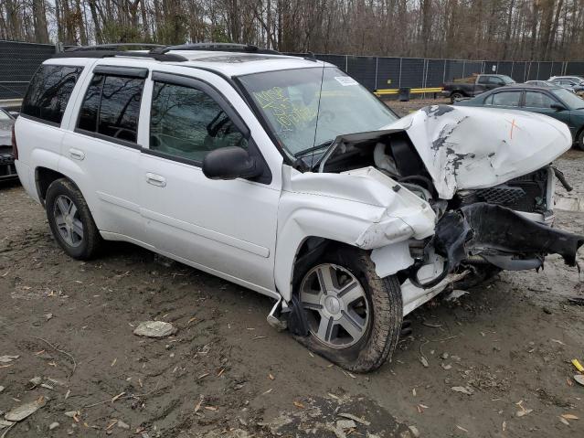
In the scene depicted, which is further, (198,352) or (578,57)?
(578,57)

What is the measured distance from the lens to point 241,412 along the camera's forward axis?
286 centimetres

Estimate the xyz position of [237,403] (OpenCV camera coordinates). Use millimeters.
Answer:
(-318, 1069, 2931)

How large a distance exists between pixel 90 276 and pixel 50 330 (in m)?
0.95

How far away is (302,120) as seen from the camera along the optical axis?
3585 millimetres

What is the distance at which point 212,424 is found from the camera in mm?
2775

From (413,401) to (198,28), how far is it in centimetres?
1891

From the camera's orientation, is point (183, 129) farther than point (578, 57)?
No

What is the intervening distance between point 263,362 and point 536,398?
5.42 ft

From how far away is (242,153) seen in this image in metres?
3.14

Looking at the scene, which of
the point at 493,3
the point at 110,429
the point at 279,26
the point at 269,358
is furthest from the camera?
the point at 493,3

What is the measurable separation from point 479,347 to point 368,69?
2571 cm

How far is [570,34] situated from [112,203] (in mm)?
60612

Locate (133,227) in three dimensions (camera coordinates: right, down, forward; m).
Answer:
(-1.32, 0.07, 4.21)

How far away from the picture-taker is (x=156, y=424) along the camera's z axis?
2.78 metres

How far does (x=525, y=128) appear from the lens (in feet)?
11.2

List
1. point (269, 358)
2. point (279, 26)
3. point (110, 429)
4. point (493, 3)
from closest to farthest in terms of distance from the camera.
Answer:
point (110, 429)
point (269, 358)
point (279, 26)
point (493, 3)

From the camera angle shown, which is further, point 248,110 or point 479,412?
point 248,110

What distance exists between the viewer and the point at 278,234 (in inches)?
127

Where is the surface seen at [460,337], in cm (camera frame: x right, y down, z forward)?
(118, 83, 355)

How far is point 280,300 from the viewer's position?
3407 millimetres

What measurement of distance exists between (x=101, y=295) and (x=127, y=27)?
50.5ft

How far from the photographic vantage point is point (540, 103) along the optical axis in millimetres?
12547
